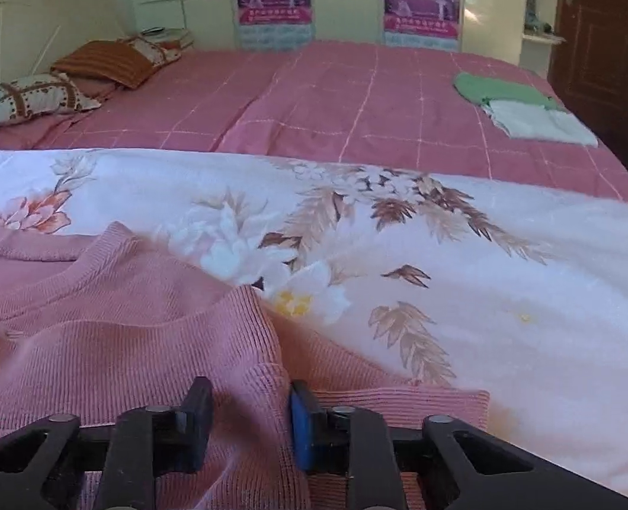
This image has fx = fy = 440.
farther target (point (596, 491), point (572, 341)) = Point (572, 341)
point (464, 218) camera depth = 252 millimeters
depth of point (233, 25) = 2067 millimeters
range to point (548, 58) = 2194 millimeters
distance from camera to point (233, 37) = 2106 millimeters
